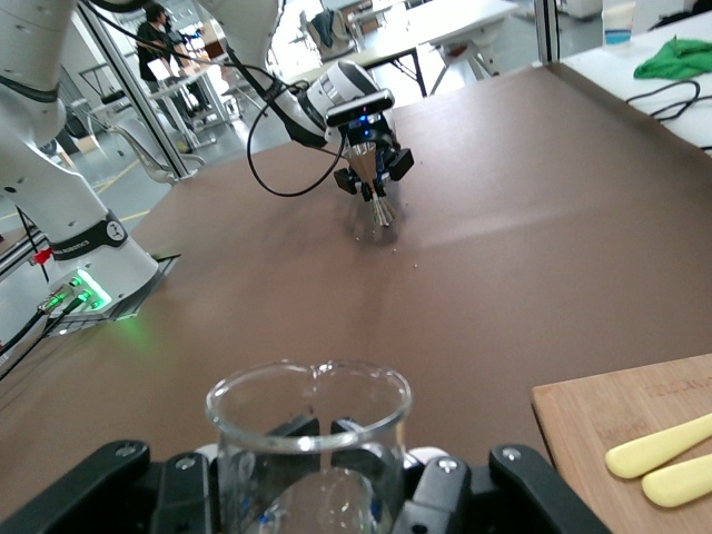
Need depth of point (x=94, y=474) from the camera. Reply in plain English.
I'd say 0.09 meters.

Estimate depth: point (x=607, y=118). Reply in plain English.
I'd say 0.80 meters.

Pick the farther one: point (x=266, y=320) or point (x=435, y=348). Reply in plain English.
Farther: point (x=266, y=320)

does point (x=344, y=317) exceed 0.3 meters in distance from the camera
Yes

